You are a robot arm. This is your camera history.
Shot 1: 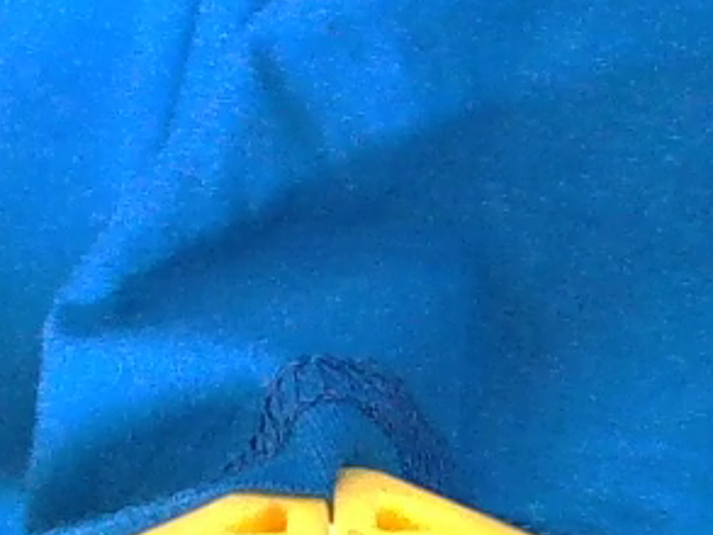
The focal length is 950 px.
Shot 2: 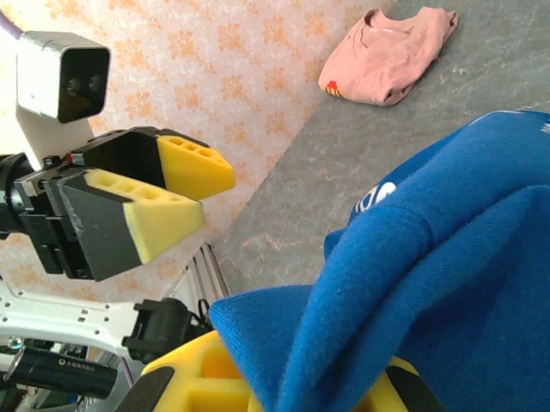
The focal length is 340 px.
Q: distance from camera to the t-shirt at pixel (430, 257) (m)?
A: 0.078 metres
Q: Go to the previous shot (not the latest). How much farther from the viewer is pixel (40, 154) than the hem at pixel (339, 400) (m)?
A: 0.055 metres
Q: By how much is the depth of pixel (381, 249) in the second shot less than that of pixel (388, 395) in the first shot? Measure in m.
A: 0.050 metres
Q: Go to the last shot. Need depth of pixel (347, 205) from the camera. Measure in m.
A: 0.486 metres
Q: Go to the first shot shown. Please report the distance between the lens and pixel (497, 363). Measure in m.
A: 0.135 metres
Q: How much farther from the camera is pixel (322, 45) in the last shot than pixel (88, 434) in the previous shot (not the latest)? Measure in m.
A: 0.597 metres
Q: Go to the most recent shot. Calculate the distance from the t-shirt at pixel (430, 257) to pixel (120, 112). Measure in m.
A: 0.677 metres
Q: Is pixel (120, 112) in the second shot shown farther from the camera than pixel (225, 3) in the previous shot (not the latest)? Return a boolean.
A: True
